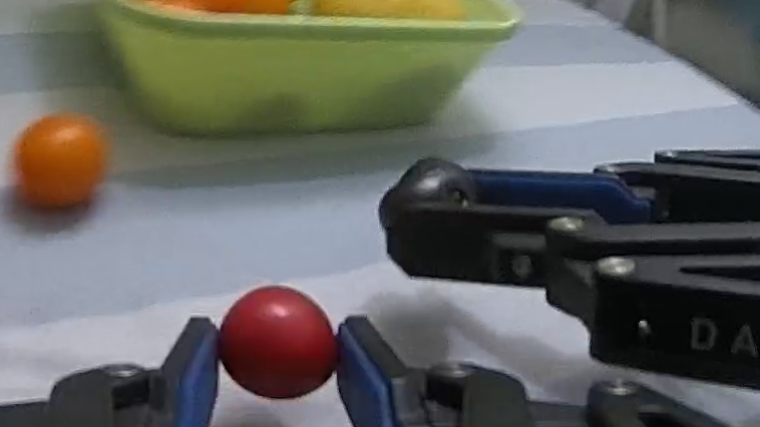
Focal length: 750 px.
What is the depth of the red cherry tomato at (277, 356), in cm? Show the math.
Real size ~ 2.3 cm
Opposite edges: (277, 286), (277, 399)
Apparent size = 399 - 286 = 113 px
Distance = focal length * real size / apparent size = 750 * 2.3 / 113 = 15.3 cm
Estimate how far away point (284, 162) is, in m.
0.279
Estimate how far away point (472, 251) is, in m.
0.173
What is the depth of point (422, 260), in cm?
18.2
